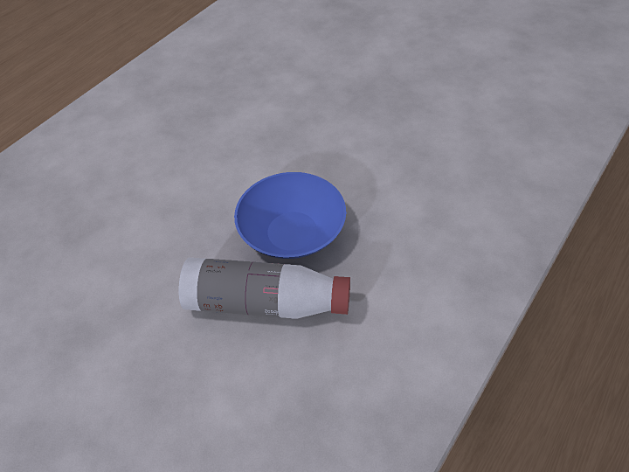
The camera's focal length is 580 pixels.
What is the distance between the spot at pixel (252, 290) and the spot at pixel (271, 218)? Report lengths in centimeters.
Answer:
11.0
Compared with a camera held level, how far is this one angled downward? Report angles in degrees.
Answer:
52
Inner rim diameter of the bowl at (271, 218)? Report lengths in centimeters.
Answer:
9.5
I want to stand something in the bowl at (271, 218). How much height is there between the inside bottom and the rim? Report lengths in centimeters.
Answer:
2.7
